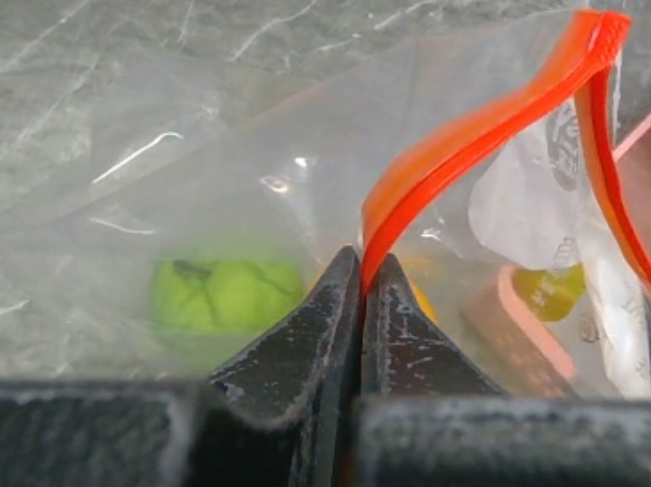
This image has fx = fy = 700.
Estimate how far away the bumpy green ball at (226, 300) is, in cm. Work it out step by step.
True size ≈ 3.9 cm
Edge pixels: (226, 331), (228, 261)
Apparent size = √((228 − 226)² + (331 − 261)²) = 70 px
Distance from the camera = focal length × true size / apparent size = 700 × 3.9 / 70 = 39.0 cm
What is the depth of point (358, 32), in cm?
47.8
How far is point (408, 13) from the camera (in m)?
0.496
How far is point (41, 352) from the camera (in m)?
0.355
